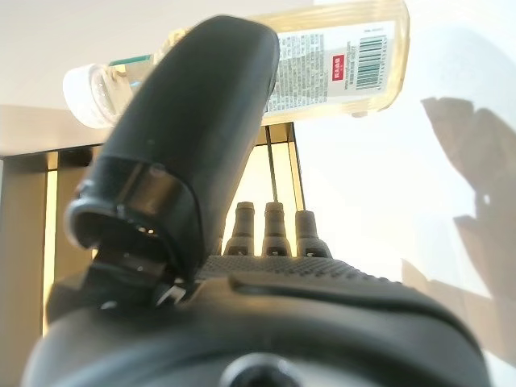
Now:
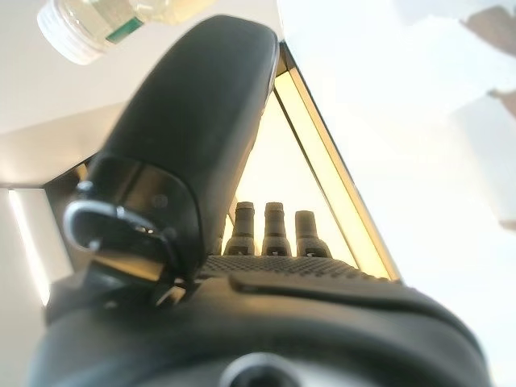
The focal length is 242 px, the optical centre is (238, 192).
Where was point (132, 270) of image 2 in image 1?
moved
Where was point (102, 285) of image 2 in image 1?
on the gripper
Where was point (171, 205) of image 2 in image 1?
on the gripper
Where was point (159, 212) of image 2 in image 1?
on the gripper
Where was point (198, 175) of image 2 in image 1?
on the gripper
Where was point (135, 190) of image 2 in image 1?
on the gripper
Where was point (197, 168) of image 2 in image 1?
on the gripper
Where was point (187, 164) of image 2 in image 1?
on the gripper
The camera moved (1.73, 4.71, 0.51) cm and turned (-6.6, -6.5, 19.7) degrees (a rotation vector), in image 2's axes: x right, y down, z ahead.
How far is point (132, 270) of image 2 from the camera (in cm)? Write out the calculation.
Same point in image 1: it moved, so can't triangulate
Depth ≈ 5.6 cm
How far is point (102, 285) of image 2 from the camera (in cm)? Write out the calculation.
Same point in image 1: it moves with the camera, so can't triangulate
Depth ≈ 5.6 cm
